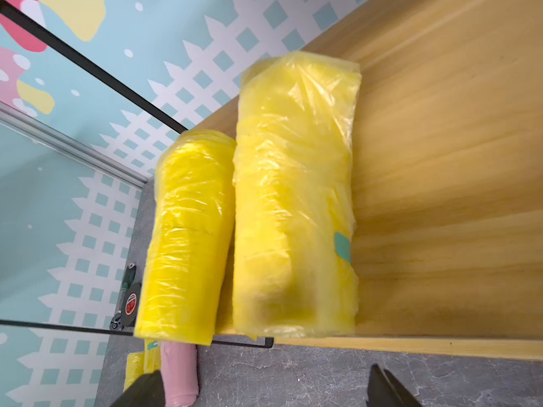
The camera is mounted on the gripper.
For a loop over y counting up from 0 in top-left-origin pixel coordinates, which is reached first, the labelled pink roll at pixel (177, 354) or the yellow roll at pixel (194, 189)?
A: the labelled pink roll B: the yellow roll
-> B: the yellow roll
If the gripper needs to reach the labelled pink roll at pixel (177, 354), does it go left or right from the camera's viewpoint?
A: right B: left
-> B: left
